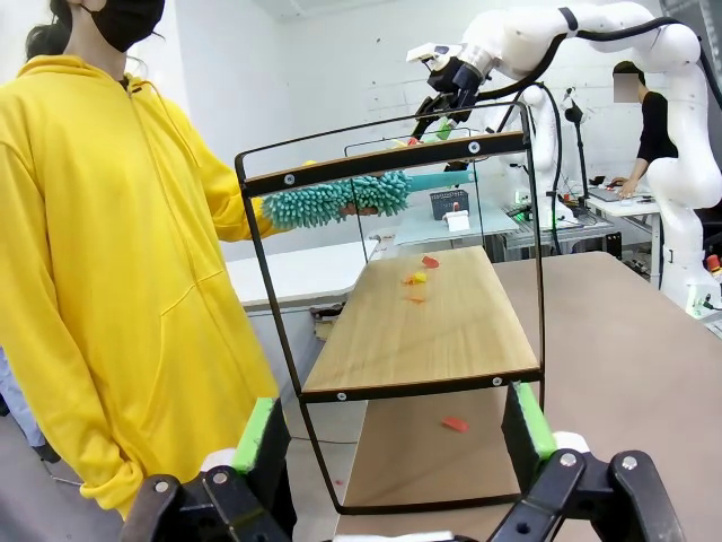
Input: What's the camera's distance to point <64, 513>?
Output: The depth is 125.7 cm.
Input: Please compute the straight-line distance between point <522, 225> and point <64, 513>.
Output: Around 264.8 cm.
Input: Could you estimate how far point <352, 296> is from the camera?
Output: 53.3 cm from the camera.
